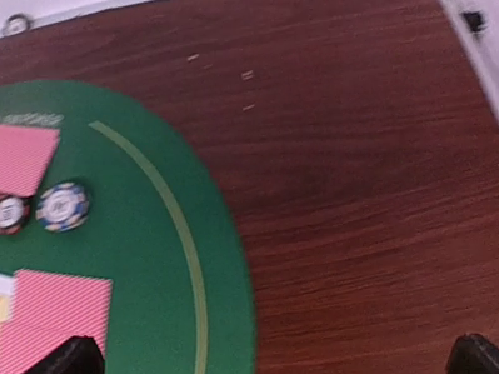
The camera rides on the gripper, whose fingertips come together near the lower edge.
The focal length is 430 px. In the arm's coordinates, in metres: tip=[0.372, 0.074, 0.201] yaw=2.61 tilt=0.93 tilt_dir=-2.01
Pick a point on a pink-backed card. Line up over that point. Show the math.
Pink-backed card: pixel (64, 304)
Spot straight below the gripper: (310, 363)
Error right in the picture ≈ -0.184 m
Error up in the picture ≈ 0.035 m
Picture right, in the arm's axes = (cos(yaw), sin(yaw)) = (cos(2.61), sin(2.61)) = (-0.862, 0.507)
Picture up, in the arm's axes = (-sin(yaw), cos(yaw)) = (-0.507, -0.862)
Move = error right * picture right + error up * picture up = -0.184 * (-0.862, 0.507) + 0.035 * (-0.507, -0.862) = (0.141, -0.123) m
Goal = tip + move = (0.372, 0.074) + (0.141, -0.123) = (0.513, -0.049) m
Distance to move = sqrt(0.141^2 + (-0.123)^2) = 0.187 m
Lined up already (within 0.02 m)? 0.187 >= 0.02, so no
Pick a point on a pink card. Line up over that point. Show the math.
Pink card: pixel (14, 156)
Spot straight below the gripper: (310, 363)
Error right in the picture ≈ -0.262 m
Error up in the picture ≈ 0.163 m
Picture right, in the arm's axes = (cos(yaw), sin(yaw)) = (cos(2.61), sin(2.61)) = (-0.862, 0.507)
Picture up, in the arm's axes = (-sin(yaw), cos(yaw)) = (-0.507, -0.862)
Move = error right * picture right + error up * picture up = -0.262 * (-0.862, 0.507) + 0.163 * (-0.507, -0.862) = (0.143, -0.273) m
Goal = tip + move = (0.372, 0.074) + (0.143, -0.273) = (0.515, -0.199) m
Distance to move = sqrt(0.143^2 + (-0.273)^2) = 0.308 m
Lined up already (within 0.02 m)? 0.308 >= 0.02, so no
